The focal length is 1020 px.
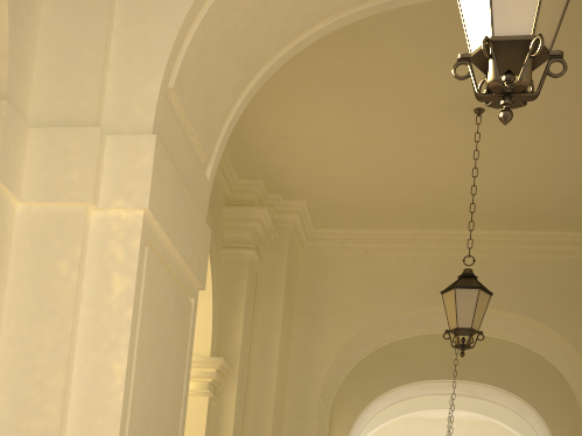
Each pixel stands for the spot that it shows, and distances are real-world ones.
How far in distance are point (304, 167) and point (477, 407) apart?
12208 mm

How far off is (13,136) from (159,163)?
2.65ft

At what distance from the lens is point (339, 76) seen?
10573 mm

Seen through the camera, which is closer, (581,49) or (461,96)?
(581,49)

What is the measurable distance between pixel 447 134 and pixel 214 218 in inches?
109

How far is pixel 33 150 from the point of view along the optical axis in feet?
18.9

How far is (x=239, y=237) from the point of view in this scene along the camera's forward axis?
12897 mm

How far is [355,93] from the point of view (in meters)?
10.9

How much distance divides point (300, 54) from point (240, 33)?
3478 millimetres

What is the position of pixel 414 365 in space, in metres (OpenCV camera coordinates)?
(2.20, 2.58, 18.31)

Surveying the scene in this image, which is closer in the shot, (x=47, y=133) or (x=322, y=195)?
(x=47, y=133)

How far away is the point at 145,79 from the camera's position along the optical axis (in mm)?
5971

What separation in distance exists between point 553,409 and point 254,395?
6966 millimetres

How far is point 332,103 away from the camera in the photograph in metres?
11.1

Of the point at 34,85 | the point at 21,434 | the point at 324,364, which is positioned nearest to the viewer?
the point at 21,434

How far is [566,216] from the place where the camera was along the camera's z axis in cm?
1349

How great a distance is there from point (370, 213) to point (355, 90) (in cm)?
326

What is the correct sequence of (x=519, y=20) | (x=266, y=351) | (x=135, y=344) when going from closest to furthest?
(x=519, y=20) → (x=135, y=344) → (x=266, y=351)

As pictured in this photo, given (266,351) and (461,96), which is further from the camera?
(266,351)

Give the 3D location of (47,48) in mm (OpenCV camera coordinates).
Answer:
(-1378, -943, 6019)

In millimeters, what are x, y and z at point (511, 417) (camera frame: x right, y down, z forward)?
(4905, 4389, 22901)

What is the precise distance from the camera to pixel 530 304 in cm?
1387

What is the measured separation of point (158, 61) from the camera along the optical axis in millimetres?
5998
